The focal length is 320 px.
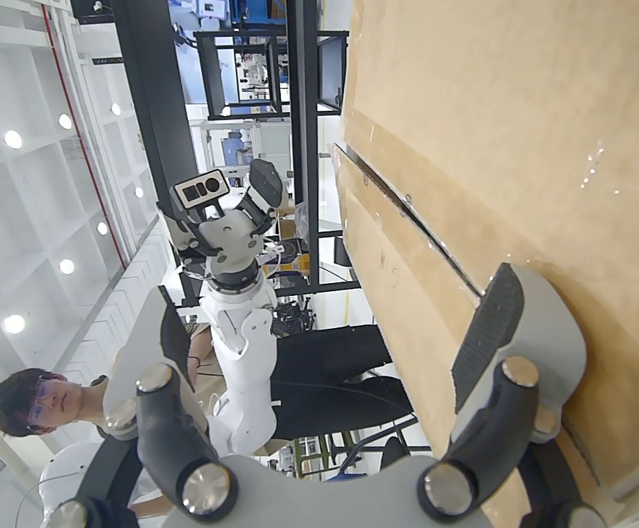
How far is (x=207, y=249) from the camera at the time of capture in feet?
1.130

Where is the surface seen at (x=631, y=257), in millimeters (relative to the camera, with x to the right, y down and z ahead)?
(66, -1, 61)

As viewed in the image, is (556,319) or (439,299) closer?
(556,319)

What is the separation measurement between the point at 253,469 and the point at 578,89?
0.108 m

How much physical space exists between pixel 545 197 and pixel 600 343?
0.128 feet

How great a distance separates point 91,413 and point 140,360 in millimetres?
1099

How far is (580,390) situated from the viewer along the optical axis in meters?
0.077

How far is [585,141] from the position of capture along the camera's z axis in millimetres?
68

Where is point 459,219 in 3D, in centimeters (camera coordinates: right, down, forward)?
(5.6, -1.8, 12.5)

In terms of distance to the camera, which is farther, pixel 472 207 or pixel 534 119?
pixel 472 207

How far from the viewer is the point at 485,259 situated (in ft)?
0.367

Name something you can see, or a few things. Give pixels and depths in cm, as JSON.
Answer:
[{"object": "box", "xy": [560, 134], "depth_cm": 7.5}]

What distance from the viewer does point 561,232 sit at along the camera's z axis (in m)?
0.078

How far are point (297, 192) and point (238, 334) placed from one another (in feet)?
2.040

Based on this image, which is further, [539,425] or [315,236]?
[315,236]

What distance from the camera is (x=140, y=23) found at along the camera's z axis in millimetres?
586

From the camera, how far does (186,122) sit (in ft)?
2.805

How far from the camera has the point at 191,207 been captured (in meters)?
0.398
